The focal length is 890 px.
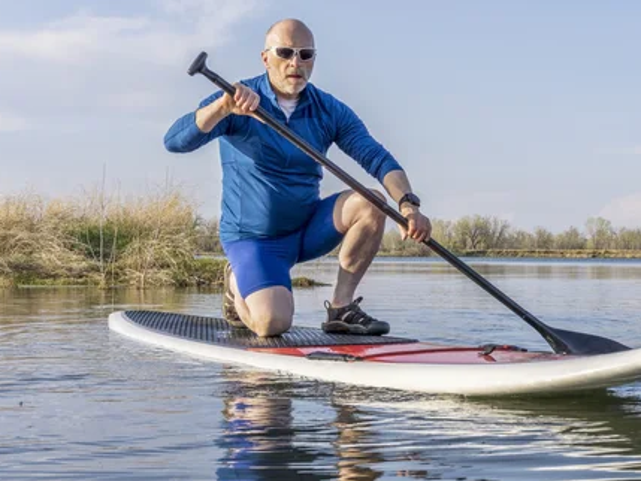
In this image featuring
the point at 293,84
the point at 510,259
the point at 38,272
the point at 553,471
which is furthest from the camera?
the point at 510,259

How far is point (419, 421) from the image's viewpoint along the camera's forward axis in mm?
3390

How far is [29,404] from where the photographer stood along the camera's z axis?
382cm

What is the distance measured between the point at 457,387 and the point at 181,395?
124cm

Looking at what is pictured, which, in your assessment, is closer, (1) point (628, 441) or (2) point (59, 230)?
(1) point (628, 441)

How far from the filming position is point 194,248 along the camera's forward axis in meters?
15.1

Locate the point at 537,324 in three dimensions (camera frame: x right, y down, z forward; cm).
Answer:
(114, 45, 470)

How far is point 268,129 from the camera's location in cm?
536

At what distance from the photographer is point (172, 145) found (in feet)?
17.2

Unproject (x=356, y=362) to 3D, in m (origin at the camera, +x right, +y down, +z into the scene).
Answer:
(0.18, 0.60, 4.41)

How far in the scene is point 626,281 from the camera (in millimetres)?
17504

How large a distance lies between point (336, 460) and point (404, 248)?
1870 inches

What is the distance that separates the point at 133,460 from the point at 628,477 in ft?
4.82

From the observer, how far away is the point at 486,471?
2.61m

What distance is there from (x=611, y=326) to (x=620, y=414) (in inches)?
171

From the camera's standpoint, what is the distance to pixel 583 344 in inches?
174

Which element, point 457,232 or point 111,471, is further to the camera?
point 457,232

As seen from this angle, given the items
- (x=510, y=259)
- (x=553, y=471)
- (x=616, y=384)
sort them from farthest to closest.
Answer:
(x=510, y=259), (x=616, y=384), (x=553, y=471)

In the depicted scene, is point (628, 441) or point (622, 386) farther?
point (622, 386)

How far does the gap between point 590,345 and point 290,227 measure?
2.06m

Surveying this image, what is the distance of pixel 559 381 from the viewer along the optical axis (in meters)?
3.66

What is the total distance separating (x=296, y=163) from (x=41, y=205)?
11.6 m

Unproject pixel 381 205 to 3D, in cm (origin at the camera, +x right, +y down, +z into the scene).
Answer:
(34, -20, 501)
